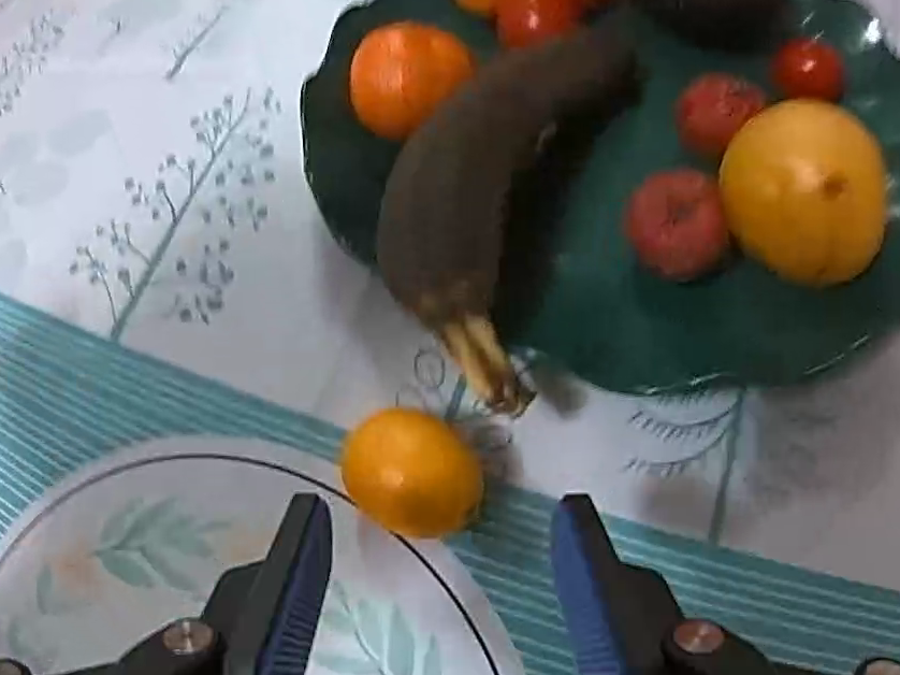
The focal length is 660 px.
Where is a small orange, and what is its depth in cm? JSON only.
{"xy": [414, 472], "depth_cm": 15.3}
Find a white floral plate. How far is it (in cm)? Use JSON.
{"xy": [93, 568], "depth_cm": 17.8}
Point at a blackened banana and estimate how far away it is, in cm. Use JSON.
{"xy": [492, 181], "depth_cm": 17.0}
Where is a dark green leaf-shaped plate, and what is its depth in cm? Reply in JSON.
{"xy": [846, 309], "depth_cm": 16.4}
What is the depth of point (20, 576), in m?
0.179
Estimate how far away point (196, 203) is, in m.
0.242
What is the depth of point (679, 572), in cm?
15.6
